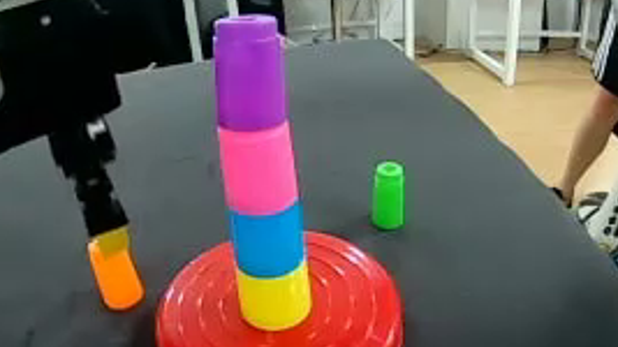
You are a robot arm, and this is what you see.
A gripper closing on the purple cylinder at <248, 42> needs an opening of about 0.031 m.
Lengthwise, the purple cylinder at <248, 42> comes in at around 0.055 m.
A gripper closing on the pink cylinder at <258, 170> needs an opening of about 0.036 m.
